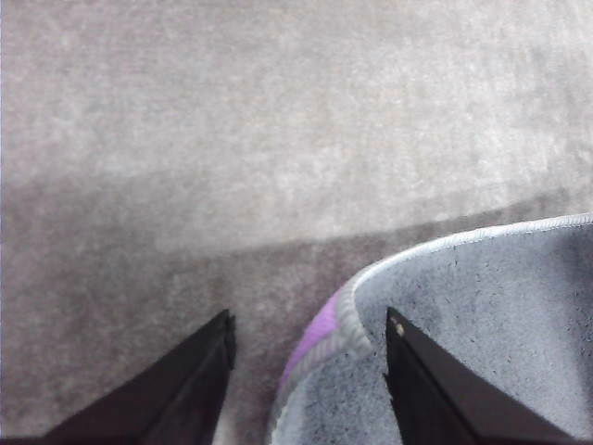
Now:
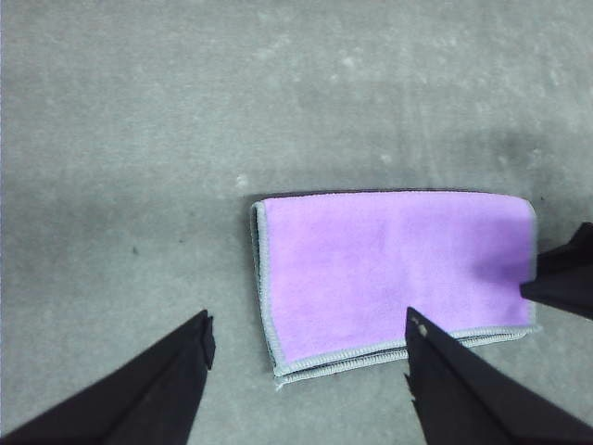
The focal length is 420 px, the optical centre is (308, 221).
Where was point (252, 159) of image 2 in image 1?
out of view
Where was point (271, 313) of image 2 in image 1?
out of view
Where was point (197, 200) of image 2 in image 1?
out of view
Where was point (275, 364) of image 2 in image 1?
out of view
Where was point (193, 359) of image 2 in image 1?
on the gripper
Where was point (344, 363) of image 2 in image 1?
out of view
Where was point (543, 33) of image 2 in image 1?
out of view
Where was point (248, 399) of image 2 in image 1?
out of view
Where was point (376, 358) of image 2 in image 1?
out of view
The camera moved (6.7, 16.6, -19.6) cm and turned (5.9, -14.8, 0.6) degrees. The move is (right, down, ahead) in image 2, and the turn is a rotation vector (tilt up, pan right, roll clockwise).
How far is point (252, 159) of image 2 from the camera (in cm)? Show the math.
Match in image 1: out of view, so can't triangulate
Depth ≈ 31.3 cm
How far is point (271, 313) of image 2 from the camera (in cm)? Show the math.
Match in image 1: out of view, so can't triangulate
Depth ≈ 28.2 cm
